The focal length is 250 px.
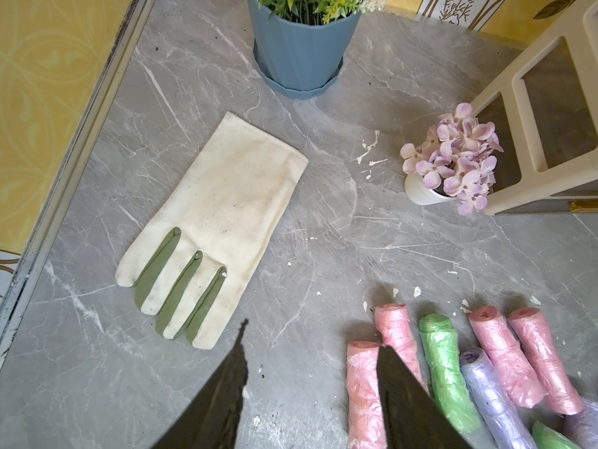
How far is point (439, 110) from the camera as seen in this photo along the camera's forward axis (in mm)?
379

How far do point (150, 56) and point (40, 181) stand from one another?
21.6 cm

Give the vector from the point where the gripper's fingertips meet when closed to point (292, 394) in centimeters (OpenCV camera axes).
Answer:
(-1.1, 13.2, 19.3)

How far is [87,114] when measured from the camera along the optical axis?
0.384 meters

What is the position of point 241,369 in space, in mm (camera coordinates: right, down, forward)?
(-20, 48, 91)

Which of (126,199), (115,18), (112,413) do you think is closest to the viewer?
(112,413)

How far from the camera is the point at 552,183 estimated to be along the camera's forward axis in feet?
0.804

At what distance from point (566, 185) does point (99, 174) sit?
525mm

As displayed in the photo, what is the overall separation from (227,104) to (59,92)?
0.220 metres

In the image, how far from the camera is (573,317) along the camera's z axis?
12.79 inches

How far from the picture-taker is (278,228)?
1.068ft

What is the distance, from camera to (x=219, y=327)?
288 mm

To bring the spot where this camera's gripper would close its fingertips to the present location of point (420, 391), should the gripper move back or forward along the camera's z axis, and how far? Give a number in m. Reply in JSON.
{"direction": "back", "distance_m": 0.025}

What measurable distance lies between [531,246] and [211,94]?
49.5 cm

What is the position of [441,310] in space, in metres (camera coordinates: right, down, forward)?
(0.183, 0.103, 0.317)

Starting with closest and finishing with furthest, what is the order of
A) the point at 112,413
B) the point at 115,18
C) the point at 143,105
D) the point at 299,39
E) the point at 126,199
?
the point at 299,39, the point at 112,413, the point at 126,199, the point at 143,105, the point at 115,18

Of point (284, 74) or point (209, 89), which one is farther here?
point (209, 89)

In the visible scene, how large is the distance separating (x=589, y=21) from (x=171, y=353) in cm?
51.3

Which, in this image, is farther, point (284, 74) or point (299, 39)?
point (284, 74)

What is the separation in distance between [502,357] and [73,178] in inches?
21.81

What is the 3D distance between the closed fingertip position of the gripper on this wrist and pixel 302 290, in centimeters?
21.7

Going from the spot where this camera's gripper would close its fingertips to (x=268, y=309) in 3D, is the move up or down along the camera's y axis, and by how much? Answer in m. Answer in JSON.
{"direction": "down", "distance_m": 0.047}

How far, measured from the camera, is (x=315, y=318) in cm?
30.7

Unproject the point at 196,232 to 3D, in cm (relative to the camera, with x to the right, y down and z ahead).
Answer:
(-12.2, 0.9, 30.7)

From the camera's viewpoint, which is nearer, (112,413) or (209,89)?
(112,413)

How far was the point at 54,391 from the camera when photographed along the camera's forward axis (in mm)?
278

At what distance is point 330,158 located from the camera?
0.350 m
